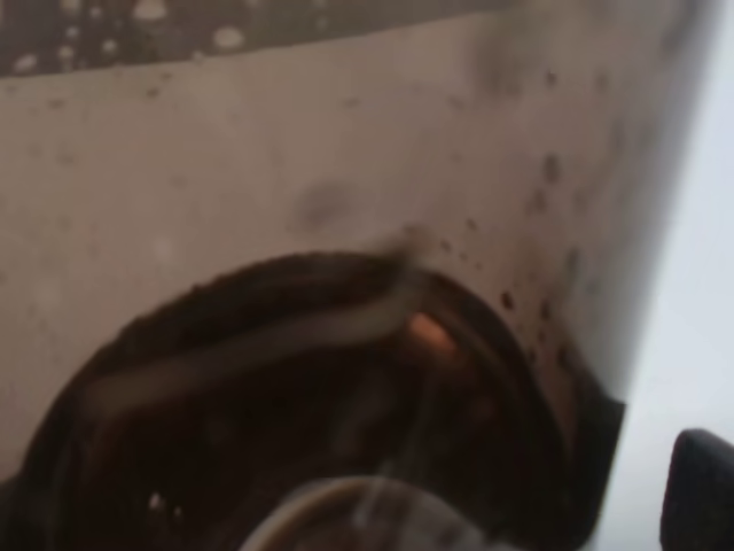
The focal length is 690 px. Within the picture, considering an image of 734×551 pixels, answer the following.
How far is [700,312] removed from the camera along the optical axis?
20.6 cm

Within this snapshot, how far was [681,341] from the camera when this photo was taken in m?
0.20

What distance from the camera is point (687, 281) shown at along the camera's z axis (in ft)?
0.70

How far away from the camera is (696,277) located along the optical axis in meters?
0.21

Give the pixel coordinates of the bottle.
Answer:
(345, 230)

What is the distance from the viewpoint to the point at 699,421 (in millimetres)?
181
